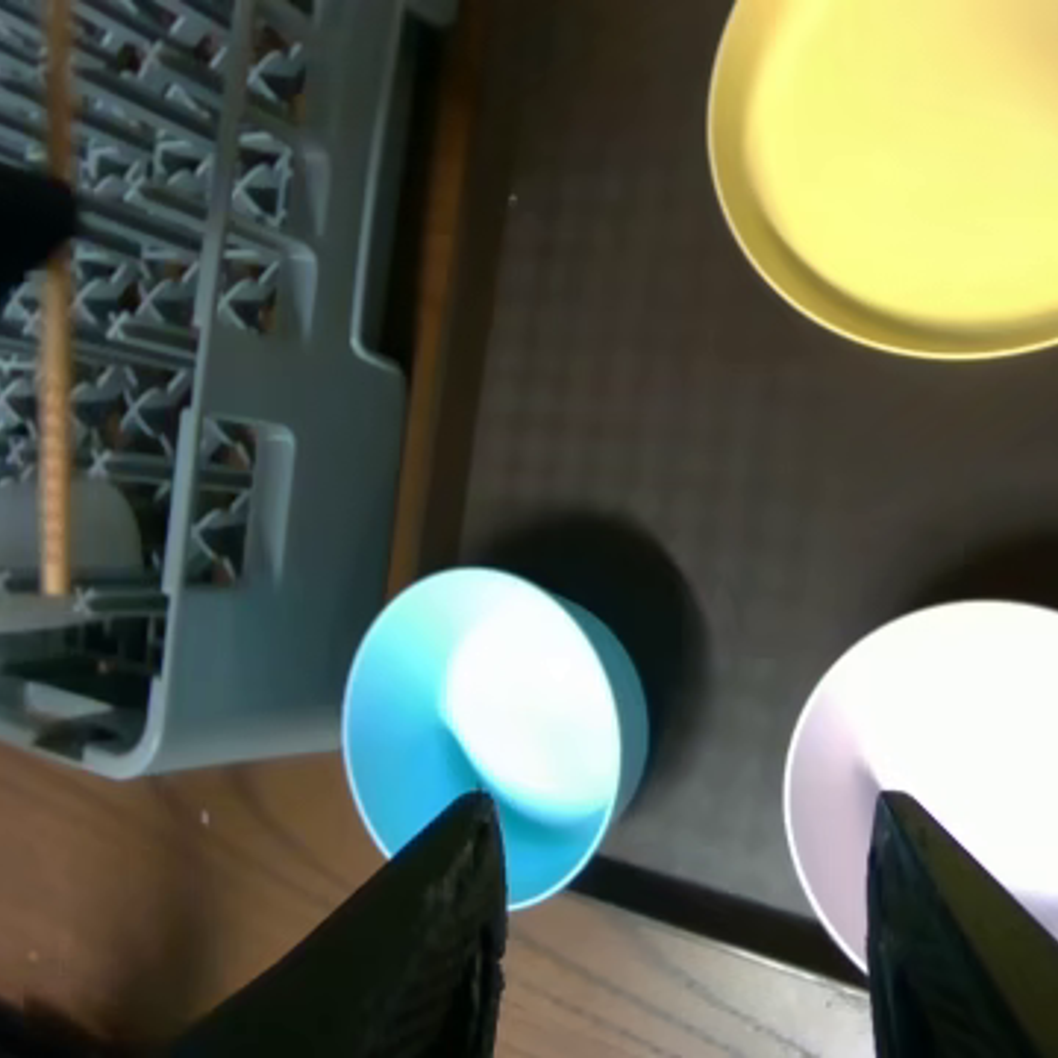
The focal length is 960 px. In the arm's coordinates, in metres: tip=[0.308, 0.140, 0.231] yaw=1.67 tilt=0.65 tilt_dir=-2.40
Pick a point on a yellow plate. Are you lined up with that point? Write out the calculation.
Yellow plate: at (991, 160)
Going straight down, the gripper lands at: (973, 689)
Offset right in the image ≈ 0.007 m
Offset up in the image ≈ 0.172 m
Image right, in the arm's axes = (cos(yaw), sin(yaw)) = (cos(1.67), sin(1.67)) = (-0.099, 0.995)
Image up, in the arm's axes = (-sin(yaw), cos(yaw)) = (-0.995, -0.099)
Move = offset right * image right + offset up * image up = 0.007 * (-0.099, 0.995) + 0.172 * (-0.995, -0.099) = (-0.172, -0.010) m
New position = tip + move = (0.308, 0.140) + (-0.172, -0.010) = (0.136, 0.130) m
Distance to move = sqrt((-0.172)^2 + (-0.010)^2) = 0.172 m
Lined up (within 0.02 m)? 0.172 >= 0.02, so no
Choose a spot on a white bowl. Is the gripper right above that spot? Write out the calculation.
White bowl: at (991, 709)
Going straight down, the gripper lands at: (973, 689)
Offset right in the image ≈ 0.004 m
Offset up in the image ≈ -0.006 m
Image right, in the arm's axes = (cos(yaw), sin(yaw)) = (cos(1.67), sin(1.67)) = (-0.099, 0.995)
Image up, in the arm's axes = (-sin(yaw), cos(yaw)) = (-0.995, -0.099)
Move = offset right * image right + offset up * image up = 0.004 * (-0.099, 0.995) + (-0.006) * (-0.995, -0.099) = (0.006, 0.005) m
New position = tip + move = (0.308, 0.140) + (0.006, 0.005) = (0.314, 0.145) m
Distance to move = sqrt(0.006^2 + 0.005^2) = 0.008 m
Lined up (within 0.02 m)? 0.008 < 0.02, so yes
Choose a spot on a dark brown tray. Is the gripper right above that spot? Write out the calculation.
Dark brown tray: at (756, 483)
Going straight down, the gripper lands at: (973, 689)
Offset right in the image ≈ -0.078 m
Offset up in the image ≈ 0.069 m
Image right, in the arm's axes = (cos(yaw), sin(yaw)) = (cos(1.67), sin(1.67)) = (-0.099, 0.995)
Image up, in the arm's axes = (-sin(yaw), cos(yaw)) = (-0.995, -0.099)
Move = offset right * image right + offset up * image up = -0.078 * (-0.099, 0.995) + 0.069 * (-0.995, -0.099) = (-0.061, -0.084) m
New position = tip + move = (0.308, 0.140) + (-0.061, -0.084) = (0.247, 0.056) m
Distance to move = sqrt((-0.061)^2 + (-0.084)^2) = 0.104 m
Lined up (within 0.02 m)? 0.104 >= 0.02, so no
